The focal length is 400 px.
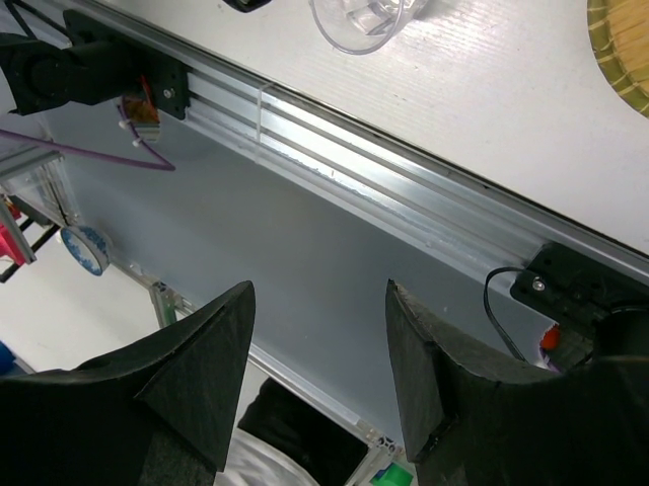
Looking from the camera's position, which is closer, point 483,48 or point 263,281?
point 483,48

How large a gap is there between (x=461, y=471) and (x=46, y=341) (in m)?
2.61

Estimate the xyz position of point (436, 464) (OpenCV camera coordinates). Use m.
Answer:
(0.021, 0.045, 0.079)

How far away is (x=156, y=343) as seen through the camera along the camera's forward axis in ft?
0.29

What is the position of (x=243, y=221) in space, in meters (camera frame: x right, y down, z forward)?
(-0.121, -0.027, 0.547)

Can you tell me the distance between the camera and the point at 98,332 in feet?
7.08

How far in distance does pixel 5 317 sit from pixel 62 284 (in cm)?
31.0

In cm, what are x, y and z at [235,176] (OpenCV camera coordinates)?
(-12.2, -8.2, 50.4)

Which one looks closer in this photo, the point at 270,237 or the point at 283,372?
the point at 270,237

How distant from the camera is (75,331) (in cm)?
214.8

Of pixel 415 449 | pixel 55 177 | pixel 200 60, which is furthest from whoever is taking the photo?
pixel 55 177

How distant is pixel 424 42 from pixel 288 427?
2.913 feet

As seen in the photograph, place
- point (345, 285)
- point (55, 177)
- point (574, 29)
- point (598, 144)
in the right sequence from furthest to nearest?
point (55, 177) > point (345, 285) > point (598, 144) > point (574, 29)

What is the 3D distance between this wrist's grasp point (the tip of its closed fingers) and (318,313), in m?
0.43

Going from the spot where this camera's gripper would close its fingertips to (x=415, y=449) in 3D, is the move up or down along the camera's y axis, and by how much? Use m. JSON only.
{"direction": "down", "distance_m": 0.031}

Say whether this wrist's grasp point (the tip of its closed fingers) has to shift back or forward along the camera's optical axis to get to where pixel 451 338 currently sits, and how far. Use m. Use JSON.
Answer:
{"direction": "back", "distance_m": 0.059}

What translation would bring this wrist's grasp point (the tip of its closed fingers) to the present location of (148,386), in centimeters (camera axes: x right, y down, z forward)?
(-2.5, 0.6, -8.4)

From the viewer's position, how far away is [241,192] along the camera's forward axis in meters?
0.52

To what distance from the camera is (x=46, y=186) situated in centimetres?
87.7

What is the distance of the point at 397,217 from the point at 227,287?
383mm

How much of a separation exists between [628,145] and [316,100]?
25.2cm

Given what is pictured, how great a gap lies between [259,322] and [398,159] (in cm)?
43.0

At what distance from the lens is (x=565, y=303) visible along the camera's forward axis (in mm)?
349

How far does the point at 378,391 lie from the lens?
23.90 inches

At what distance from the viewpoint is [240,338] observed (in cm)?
12.6

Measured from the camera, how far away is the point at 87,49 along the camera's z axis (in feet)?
1.41
